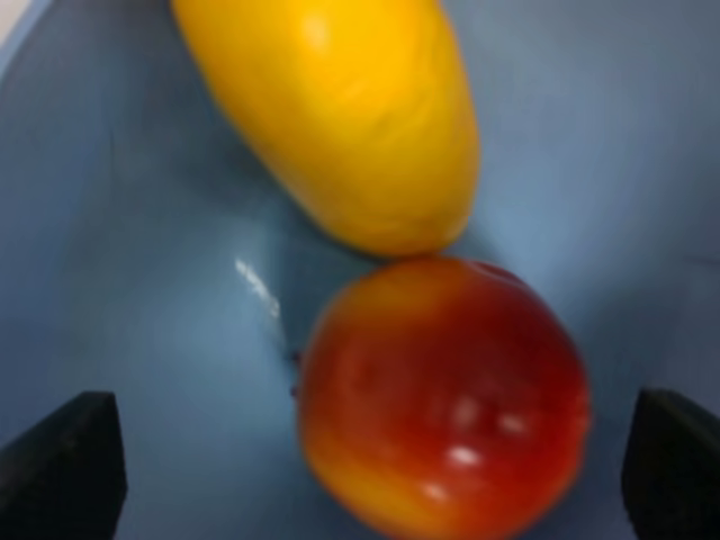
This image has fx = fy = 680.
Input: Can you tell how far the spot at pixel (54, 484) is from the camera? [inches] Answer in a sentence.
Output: The range from the camera to the spot at pixel (54, 484) is 3.7 in.
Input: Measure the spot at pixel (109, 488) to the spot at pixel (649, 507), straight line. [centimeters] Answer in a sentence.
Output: A straight line from the spot at pixel (109, 488) to the spot at pixel (649, 507) would be 8.9 cm long.
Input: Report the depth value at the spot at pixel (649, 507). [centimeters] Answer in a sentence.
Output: Along the camera's viewing axis, the spot at pixel (649, 507) is 11.2 cm out.
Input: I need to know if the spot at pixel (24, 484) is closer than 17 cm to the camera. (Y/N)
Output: Y
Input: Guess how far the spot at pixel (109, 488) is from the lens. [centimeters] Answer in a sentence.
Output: The z-distance from the camera to the spot at pixel (109, 488) is 11.4 cm.
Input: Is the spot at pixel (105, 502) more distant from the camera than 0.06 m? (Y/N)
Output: Y
